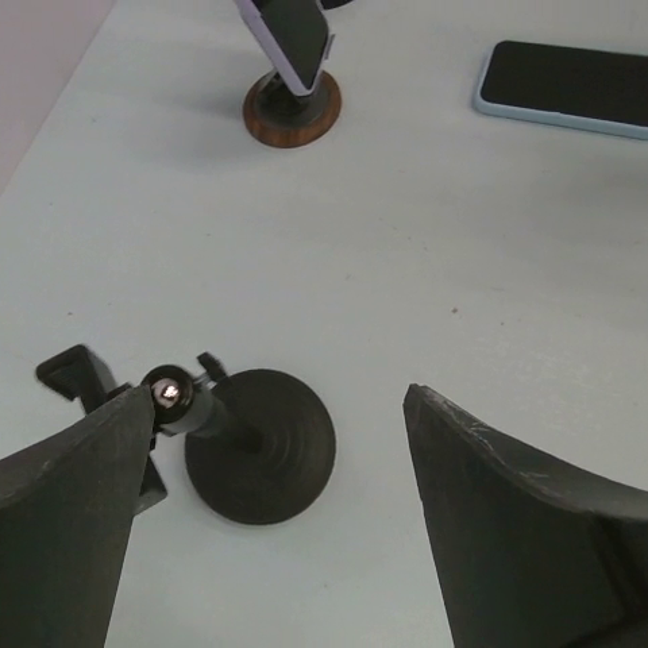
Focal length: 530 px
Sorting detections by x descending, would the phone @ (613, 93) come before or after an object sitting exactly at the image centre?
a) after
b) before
b
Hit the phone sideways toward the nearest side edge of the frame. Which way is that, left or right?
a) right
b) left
a
